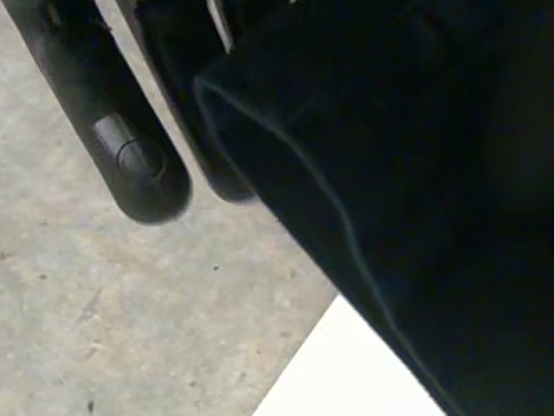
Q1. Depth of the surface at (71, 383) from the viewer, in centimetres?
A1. 47.4 cm

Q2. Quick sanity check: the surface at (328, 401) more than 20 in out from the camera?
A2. No

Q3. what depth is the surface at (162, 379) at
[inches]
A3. 19.1 in

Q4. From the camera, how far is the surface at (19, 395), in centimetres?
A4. 46.8 cm

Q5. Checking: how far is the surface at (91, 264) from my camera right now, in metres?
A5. 0.482 m

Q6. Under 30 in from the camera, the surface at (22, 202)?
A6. Yes

